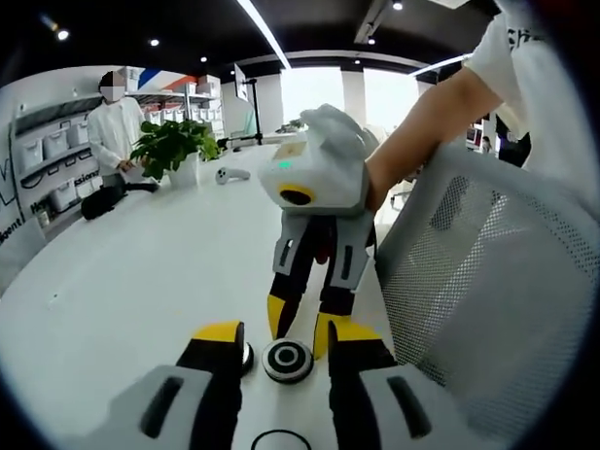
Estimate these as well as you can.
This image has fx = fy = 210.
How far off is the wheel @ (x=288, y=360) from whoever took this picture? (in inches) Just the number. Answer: 5.5
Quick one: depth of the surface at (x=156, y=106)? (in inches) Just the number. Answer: 95.6
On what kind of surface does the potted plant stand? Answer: The potted plant stands on a white tabletop.
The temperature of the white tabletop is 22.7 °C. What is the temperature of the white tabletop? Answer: 22.7 °C
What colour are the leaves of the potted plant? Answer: Green
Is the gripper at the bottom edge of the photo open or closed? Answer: The gripper at the bottom edge of the photo is open.
